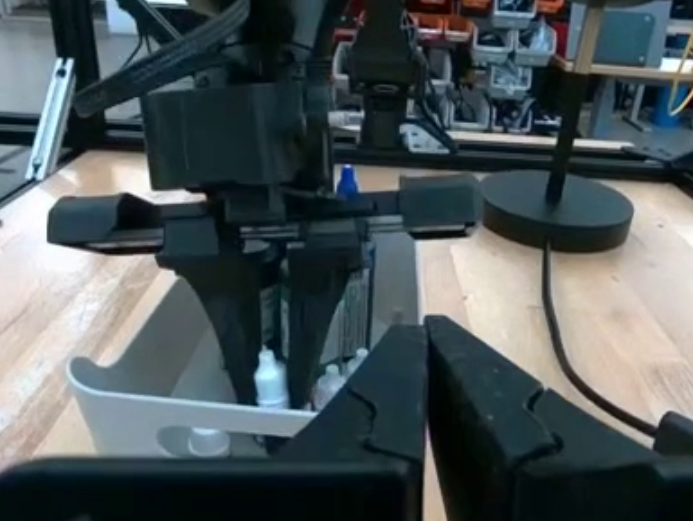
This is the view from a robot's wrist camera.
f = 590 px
Tell me if pixel (324, 370) is nearer to the camera than 430 millimeters. Write 1 for yes and 0 for no. -> 1
I'm trying to figure out how much farther back pixel (431, 260) is than pixel (290, 251). Any idea? -> 256 millimeters
Pixel (666, 114): less than 2000 millimeters from camera? Write 1 for yes and 0 for no. -> 0
